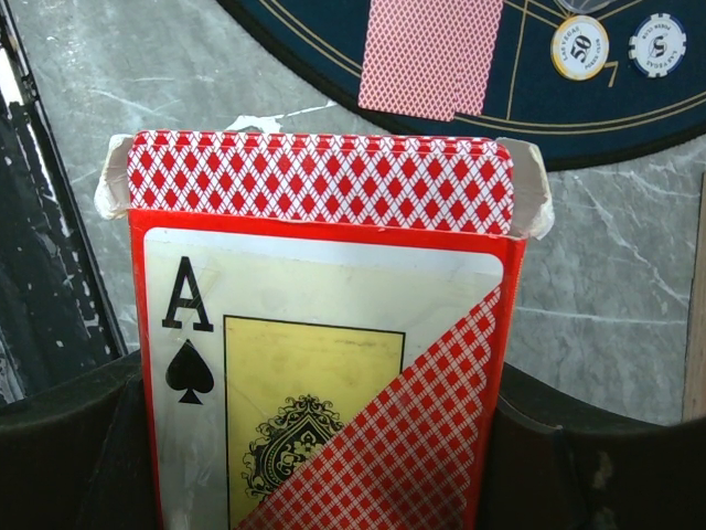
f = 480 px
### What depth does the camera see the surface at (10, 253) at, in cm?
about 29.1 cm

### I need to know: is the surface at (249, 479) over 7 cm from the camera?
yes

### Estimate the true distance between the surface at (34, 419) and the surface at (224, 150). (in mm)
about 48 mm

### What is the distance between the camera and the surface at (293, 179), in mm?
about 75 mm

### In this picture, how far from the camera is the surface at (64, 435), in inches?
about 2.4 in

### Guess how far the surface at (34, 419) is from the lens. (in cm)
about 6.6 cm

